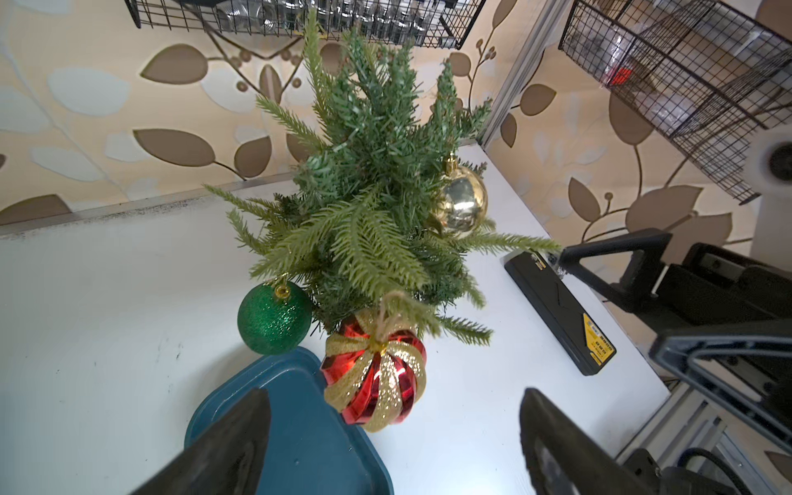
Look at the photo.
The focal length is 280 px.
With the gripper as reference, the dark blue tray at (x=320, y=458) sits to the left.
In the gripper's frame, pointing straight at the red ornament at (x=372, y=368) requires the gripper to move down.
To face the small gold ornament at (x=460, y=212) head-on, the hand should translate 5.3 centimeters right and 1.1 centimeters up.
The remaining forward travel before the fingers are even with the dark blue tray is 15.2 centimeters.
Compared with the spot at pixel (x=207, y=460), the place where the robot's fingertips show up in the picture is higher.
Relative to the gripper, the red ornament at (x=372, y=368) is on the left.
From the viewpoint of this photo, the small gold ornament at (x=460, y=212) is 22.3 centimeters away.
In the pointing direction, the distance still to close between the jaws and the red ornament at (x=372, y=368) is 5.5 centimeters.
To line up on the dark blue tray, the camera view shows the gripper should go down.
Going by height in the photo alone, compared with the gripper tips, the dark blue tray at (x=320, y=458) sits lower.
